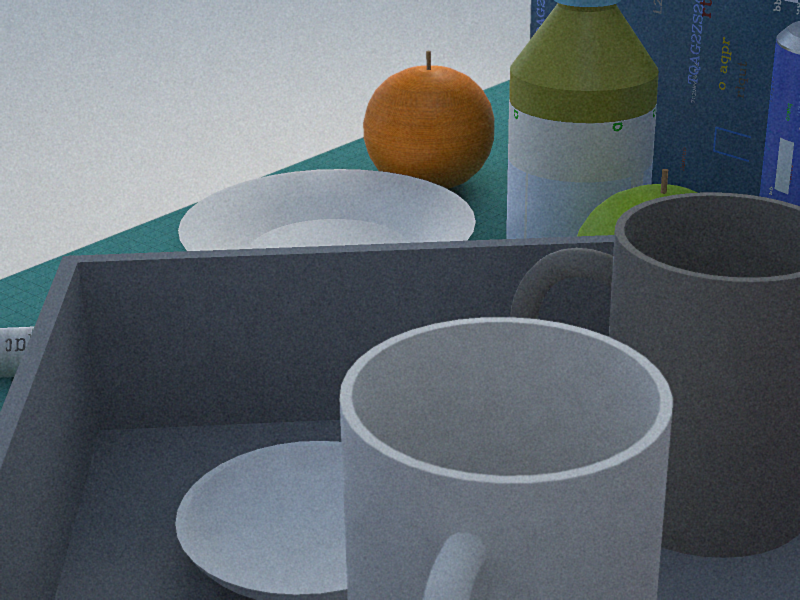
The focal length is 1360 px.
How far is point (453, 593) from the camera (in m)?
0.30
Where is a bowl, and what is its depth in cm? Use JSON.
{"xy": [271, 523], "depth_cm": 46.8}
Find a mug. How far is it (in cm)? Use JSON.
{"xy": [709, 356], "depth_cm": 42.2}
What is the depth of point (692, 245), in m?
0.48
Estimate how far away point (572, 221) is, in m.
0.62
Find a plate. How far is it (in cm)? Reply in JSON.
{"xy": [326, 212], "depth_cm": 72.3}
